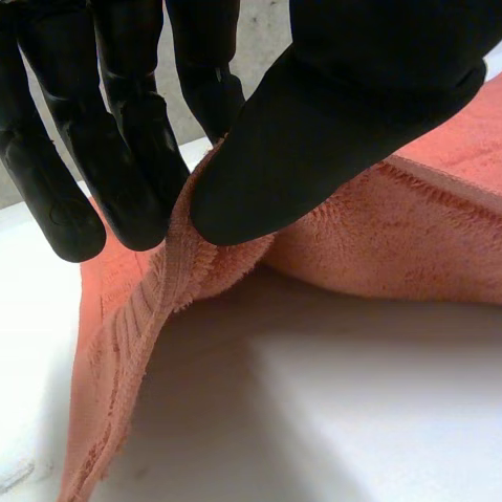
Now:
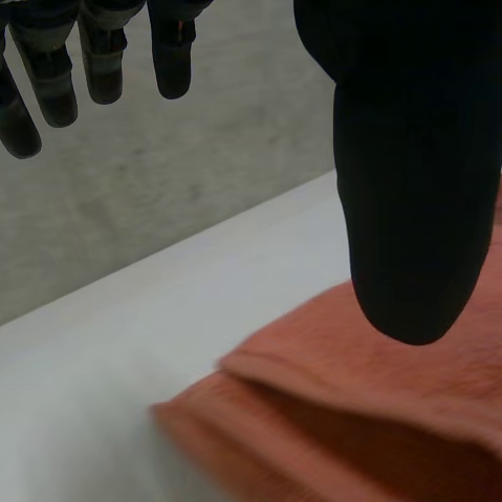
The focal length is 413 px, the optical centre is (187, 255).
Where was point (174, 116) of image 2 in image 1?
out of view
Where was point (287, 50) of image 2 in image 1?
out of view
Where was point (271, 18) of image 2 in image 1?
out of view
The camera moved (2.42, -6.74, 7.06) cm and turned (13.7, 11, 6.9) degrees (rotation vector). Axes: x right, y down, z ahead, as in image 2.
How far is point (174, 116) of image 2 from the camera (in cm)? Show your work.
Match in image 1: out of view, so can't triangulate
Estimated depth: about 70.0 cm
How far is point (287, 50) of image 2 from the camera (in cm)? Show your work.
Match in image 1: out of view, so can't triangulate
Estimated depth: about 79.7 cm
